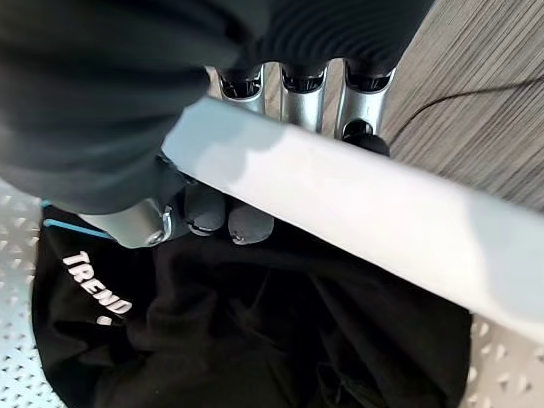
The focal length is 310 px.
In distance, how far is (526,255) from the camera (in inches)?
2.81

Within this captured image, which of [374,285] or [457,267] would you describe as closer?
[457,267]

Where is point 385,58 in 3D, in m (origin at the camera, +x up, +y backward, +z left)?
(0.040, -0.091, -0.032)

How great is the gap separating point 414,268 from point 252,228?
0.052m

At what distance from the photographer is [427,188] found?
0.254 ft

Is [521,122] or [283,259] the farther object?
[521,122]

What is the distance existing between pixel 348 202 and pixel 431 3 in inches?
1.94

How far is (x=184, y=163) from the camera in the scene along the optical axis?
10.1cm

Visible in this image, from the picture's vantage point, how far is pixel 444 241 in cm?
7.6

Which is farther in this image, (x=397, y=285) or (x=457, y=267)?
(x=397, y=285)

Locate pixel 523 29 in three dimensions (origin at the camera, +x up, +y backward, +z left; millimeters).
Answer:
(288, -541, -416)

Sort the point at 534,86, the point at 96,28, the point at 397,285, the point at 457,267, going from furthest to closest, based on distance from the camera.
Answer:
the point at 534,86, the point at 397,285, the point at 457,267, the point at 96,28

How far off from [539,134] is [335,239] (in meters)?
0.628

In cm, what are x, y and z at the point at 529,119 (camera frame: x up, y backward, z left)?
(14.0, -53.9, -43.0)

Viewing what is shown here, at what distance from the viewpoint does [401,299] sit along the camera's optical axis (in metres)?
0.115

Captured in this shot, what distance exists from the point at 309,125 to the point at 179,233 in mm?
67

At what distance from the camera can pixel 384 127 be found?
692 millimetres

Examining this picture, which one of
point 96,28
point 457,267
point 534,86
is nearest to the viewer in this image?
point 96,28

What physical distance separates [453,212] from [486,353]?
0.069 metres

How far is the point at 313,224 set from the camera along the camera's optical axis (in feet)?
0.288

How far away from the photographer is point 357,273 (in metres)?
0.115

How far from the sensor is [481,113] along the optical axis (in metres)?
0.581
